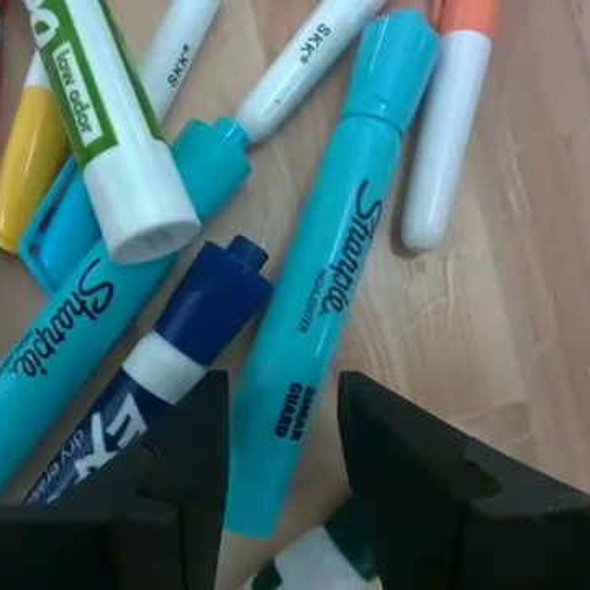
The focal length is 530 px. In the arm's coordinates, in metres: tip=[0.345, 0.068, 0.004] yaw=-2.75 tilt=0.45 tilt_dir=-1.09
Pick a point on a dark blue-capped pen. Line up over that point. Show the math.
Dark blue-capped pen: pixel (197, 320)
Where the gripper would land: (284, 388)
Offset right in the image ≈ -0.019 m
Offset up in the image ≈ 0.014 m
Image right, in the arm's axes = (cos(yaw), sin(yaw)) = (cos(-2.75), sin(-2.75)) = (-0.924, -0.382)
Image up, in the arm's axes = (-sin(yaw), cos(yaw)) = (0.382, -0.924)
Move = offset right × image right + offset up × image up = -0.019 × (-0.924, -0.382) + 0.014 × (0.382, -0.924) = (0.023, -0.006) m
New position = tip + move = (0.345, 0.068) + (0.023, -0.006) = (0.368, 0.062) m
Distance to move = √(0.023² + (-0.006)²) = 0.024 m
Already lined up (within 0.02 m)? 0.024 ≥ 0.02, so no
